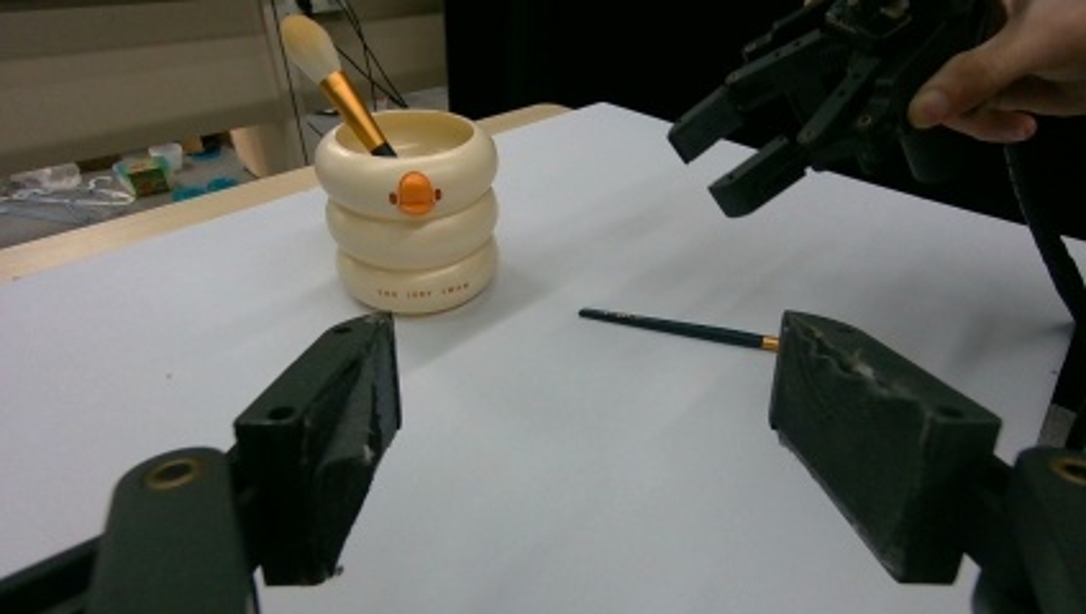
<question>Were the photo printed and hung upside down on a wall, which of the brush at (306, 42) or the cup at (413, 200) would be seen nearer the ceiling?</question>
<answer>the cup</answer>
<question>Viewed upside down, would the brush at (306, 42) look higher in the photo than the cup at (413, 200)?</question>
<answer>no</answer>
